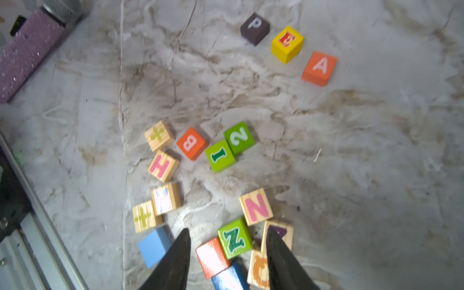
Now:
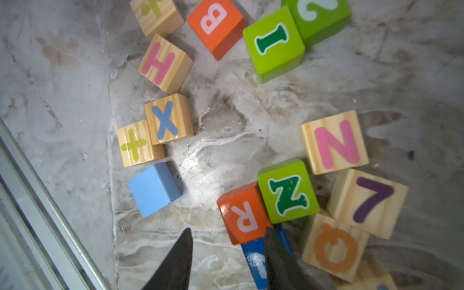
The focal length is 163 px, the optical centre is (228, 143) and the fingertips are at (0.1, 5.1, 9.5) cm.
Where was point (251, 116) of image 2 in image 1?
[214, 192]
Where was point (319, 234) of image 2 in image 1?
[254, 263]
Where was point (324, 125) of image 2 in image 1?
[249, 197]
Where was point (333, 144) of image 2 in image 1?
[255, 207]
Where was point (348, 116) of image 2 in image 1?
[260, 191]
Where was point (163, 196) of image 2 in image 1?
[161, 250]
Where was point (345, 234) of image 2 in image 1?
[267, 261]
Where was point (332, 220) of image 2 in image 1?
[259, 253]
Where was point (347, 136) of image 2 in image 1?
[261, 202]
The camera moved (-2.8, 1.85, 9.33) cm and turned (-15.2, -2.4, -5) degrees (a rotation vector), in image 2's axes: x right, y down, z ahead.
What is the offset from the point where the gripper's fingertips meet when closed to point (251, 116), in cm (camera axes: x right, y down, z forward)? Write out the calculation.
Match in image 1: (214, 192)
Lens distortion: small
Without the rotation = (214, 192) rotated by (15.2, 2.4, 5) degrees = (219, 146)
Shift in x = 219 − 251 = -32 px
Pixels from centre = 219 − 228 = -9 px
Depth = (focal length × move right − pixels from centre × move ahead) / shift = (163 × (-2.8) − (-9) × 9.33) / (-32) = (-456.4 − (-83.97)) / (-32) = -372.43 / (-32) = 11.6 cm
Right of the camera = (x − centre x) × depth / focal length = (251 − 228) × 11.6 / 163 = 1.6 cm
Down from the camera = (y − centre y) × depth / focal length = (116 − 143) × 11.6 / 163 = -1.9 cm
Offset = (right, down, depth) − fingertips = (1.6, -1.9, 11.6) − (0.1, 5.1, 9.5) = (1.5, -7.0, 2.1) cm
Would closing now pinch that exact spot? no
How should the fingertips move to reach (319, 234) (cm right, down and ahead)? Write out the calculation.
Match in image 1: (254, 263)
Lens distortion: small
Without the rotation = (254, 263) rotated by (15.2, 2.4, 5) degrees = (250, 208)
Shift in x = 250 − 319 = -69 px
Pixels from centre = 250 − 228 = 22 px
Depth = (focal length × move right − pixels from centre × move ahead) / shift = (163 × (-2.8) − 22 × 9.33) / (-69) = (-456.4 − 205.26) / (-69) = -661.66 / (-69) = 9.6 cm
Right of the camera ≈ 5.4 cm
Down from the camera ≈ 5.0 cm
Offset = (right, down, depth) − fingertips = (5.4, 5.0, 9.6) − (0.1, 5.1, 9.5) = (5.3, -0.1, 0.1) cm
Would closing now pinch that exact spot? no
